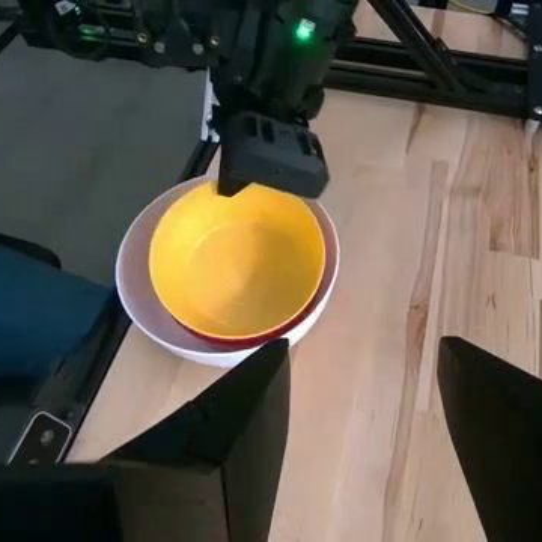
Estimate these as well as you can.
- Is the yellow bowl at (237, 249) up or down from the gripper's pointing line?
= down
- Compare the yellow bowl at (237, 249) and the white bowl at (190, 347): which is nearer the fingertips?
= white bowl
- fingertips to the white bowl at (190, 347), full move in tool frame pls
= left 9.9 cm, down 10.2 cm, forward 18.7 cm
